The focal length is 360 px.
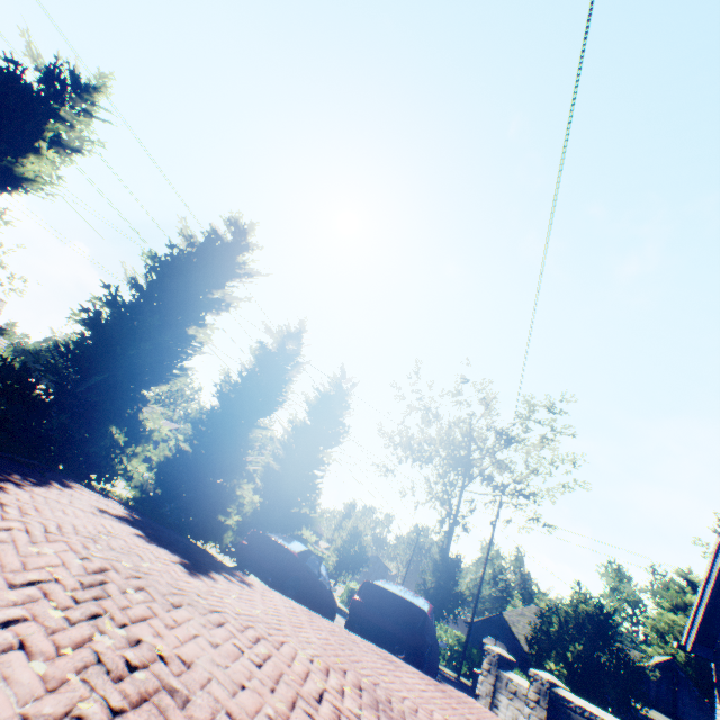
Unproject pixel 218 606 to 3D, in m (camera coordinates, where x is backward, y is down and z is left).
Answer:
(-4.02, 2.75, 1.57)

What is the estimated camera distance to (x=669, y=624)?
53.9 metres

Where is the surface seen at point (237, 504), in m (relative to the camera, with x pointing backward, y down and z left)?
(-14.02, 5.63, 4.75)

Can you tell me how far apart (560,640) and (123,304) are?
21512mm

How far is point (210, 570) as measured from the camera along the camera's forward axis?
19.2ft

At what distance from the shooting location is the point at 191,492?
46.3 feet

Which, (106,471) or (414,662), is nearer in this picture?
(414,662)

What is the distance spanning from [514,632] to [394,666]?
1485 inches

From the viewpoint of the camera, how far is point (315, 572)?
1134 centimetres

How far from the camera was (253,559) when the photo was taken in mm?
10172

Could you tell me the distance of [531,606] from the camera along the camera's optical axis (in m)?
37.6

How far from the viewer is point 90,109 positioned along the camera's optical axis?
9.30 meters

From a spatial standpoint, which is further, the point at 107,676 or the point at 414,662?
the point at 414,662

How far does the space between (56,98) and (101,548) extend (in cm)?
1086

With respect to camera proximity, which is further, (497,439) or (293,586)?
(497,439)

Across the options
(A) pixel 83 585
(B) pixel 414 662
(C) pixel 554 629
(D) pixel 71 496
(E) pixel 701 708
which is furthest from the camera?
(E) pixel 701 708

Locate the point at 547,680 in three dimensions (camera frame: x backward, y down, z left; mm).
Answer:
(-5797, 5154, -3016)

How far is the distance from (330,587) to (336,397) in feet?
33.8

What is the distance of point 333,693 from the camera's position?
3.34 meters

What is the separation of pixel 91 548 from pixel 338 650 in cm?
339

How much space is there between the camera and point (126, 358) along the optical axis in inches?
390

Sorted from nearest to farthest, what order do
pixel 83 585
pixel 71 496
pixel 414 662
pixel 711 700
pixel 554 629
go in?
pixel 83 585, pixel 71 496, pixel 414 662, pixel 554 629, pixel 711 700

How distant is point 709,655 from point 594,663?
5.87m
